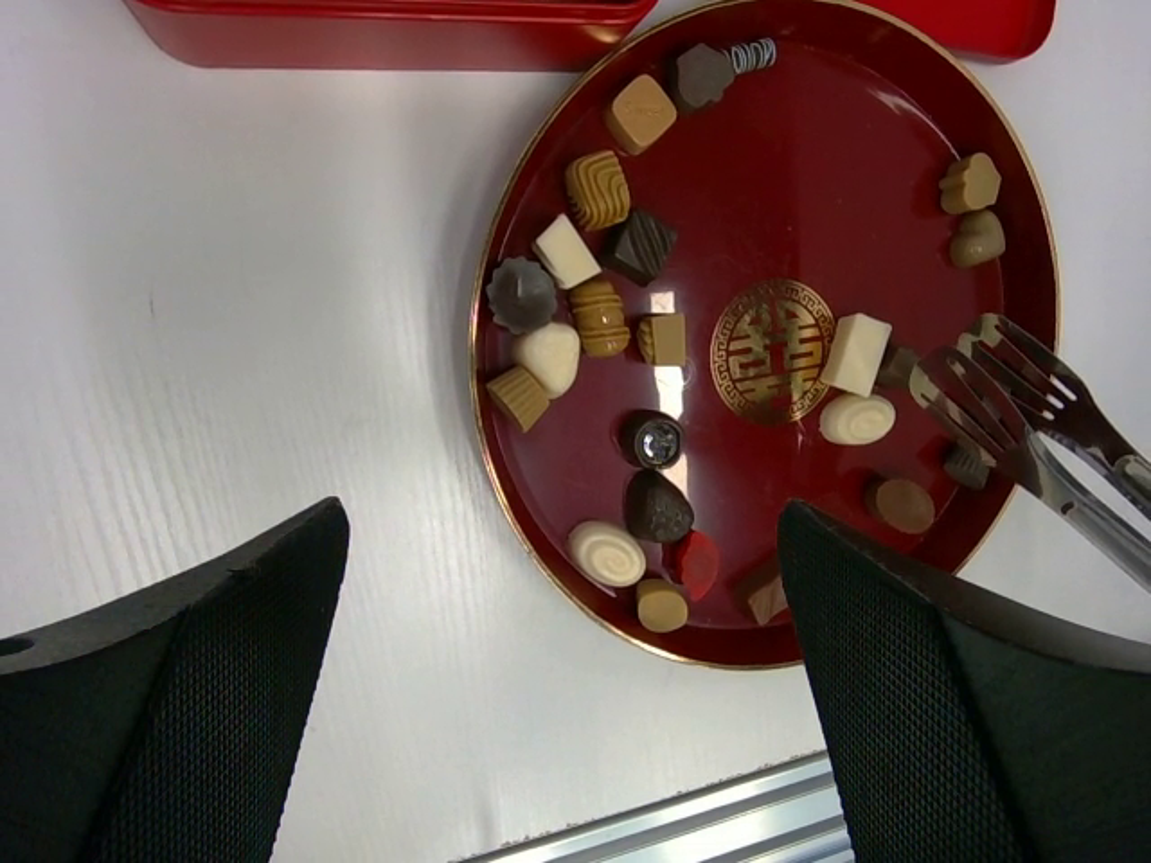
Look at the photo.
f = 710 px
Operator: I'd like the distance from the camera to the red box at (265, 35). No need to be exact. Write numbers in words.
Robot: Twenty-three centimetres.
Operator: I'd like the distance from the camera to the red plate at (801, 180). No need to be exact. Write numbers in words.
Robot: Thirty-three centimetres.
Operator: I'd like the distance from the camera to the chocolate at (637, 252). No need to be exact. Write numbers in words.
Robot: Thirty centimetres.
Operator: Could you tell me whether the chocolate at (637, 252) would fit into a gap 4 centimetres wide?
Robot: Yes.
